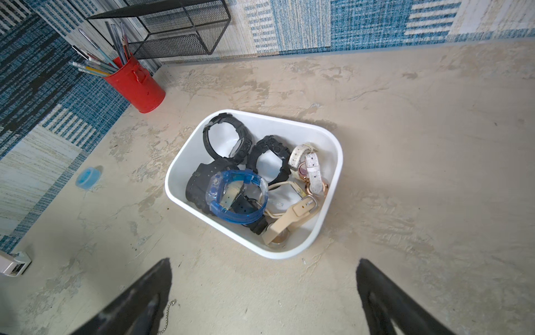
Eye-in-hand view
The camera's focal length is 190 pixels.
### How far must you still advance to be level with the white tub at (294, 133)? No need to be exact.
21 cm

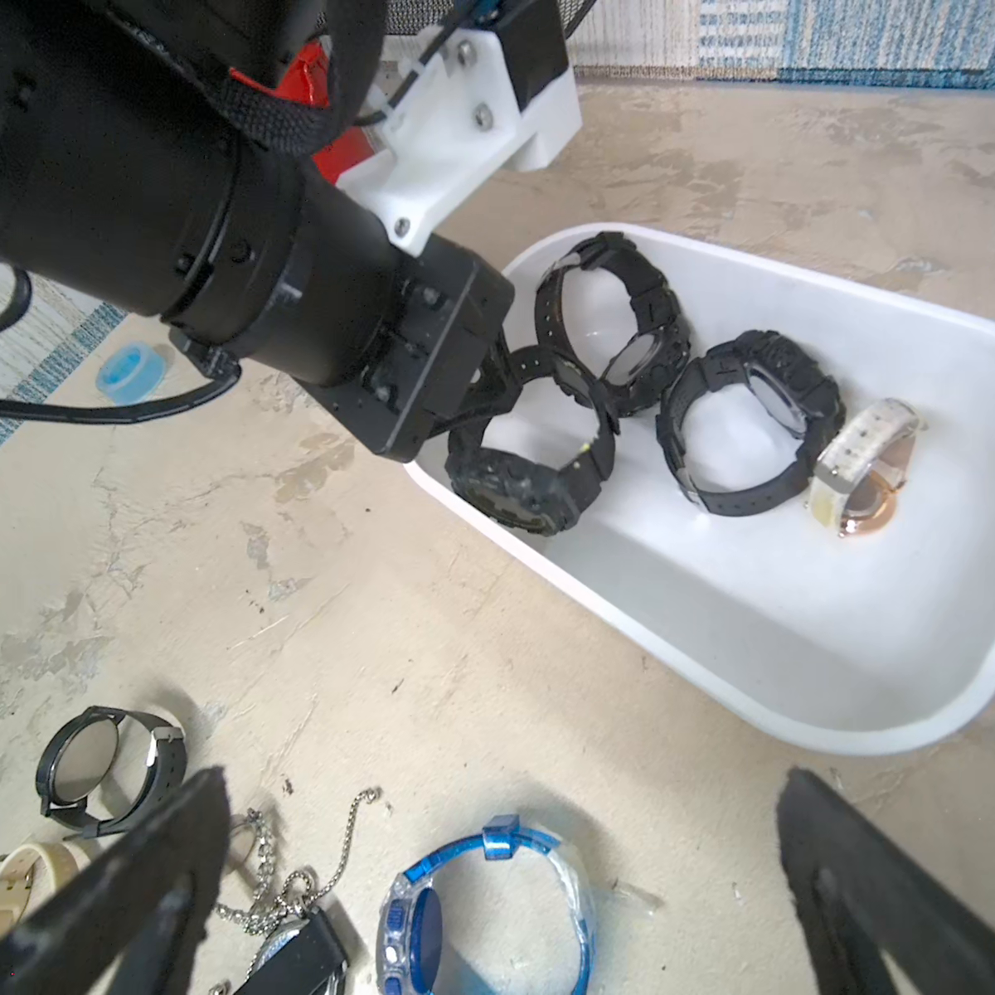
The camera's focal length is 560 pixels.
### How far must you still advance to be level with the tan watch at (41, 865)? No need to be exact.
11 cm

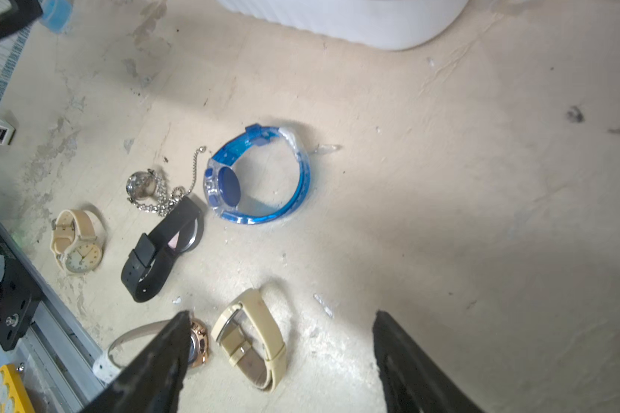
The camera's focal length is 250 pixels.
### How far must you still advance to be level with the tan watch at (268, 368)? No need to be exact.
3 cm

